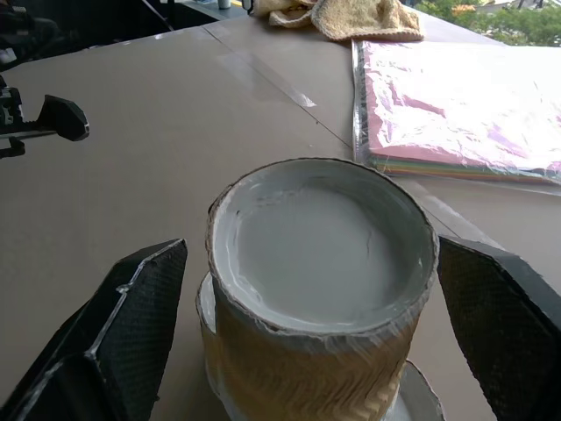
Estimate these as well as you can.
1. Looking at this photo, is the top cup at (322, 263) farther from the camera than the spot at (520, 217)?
No.
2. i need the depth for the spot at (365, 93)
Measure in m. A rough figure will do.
0.42
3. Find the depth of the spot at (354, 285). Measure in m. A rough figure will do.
0.08
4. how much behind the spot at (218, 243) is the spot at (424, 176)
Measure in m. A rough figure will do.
0.25
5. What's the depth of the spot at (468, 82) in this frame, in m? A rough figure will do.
0.43
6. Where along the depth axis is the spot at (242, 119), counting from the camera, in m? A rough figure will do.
0.40
